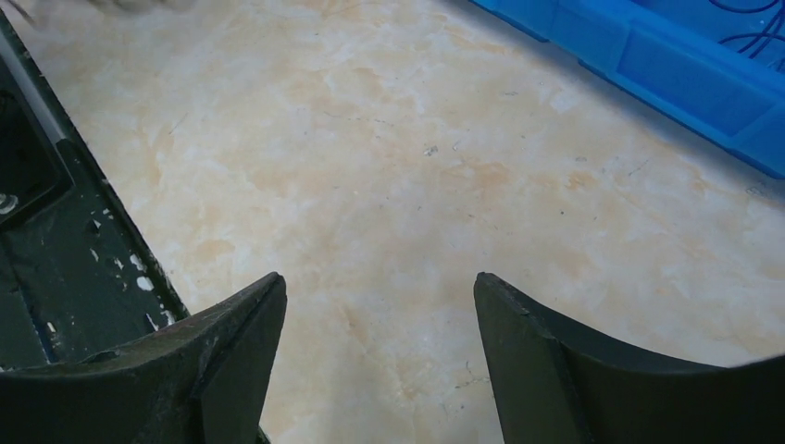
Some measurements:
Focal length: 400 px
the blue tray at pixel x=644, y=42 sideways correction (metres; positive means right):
0.127
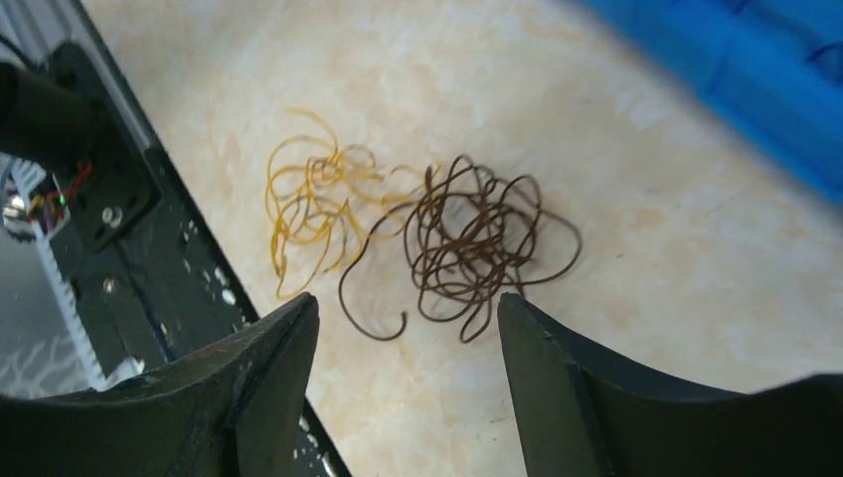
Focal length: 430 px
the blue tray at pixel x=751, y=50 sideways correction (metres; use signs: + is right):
0.129
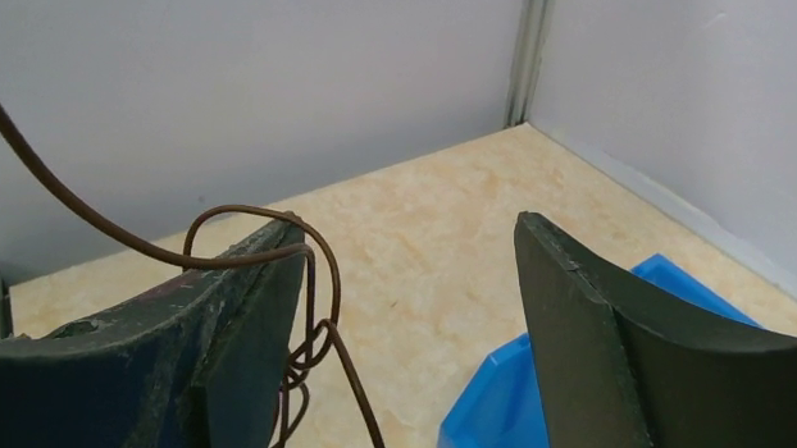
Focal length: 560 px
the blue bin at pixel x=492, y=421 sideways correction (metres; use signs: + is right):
0.054
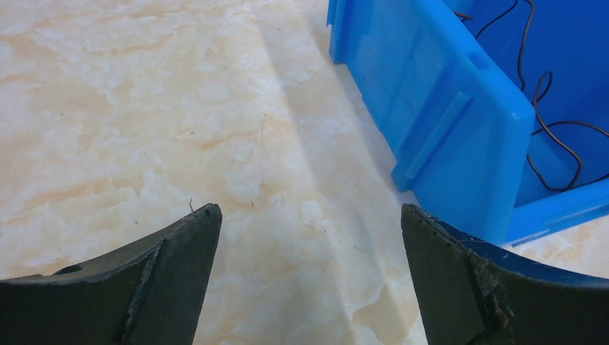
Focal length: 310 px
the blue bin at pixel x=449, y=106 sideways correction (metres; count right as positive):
0.067
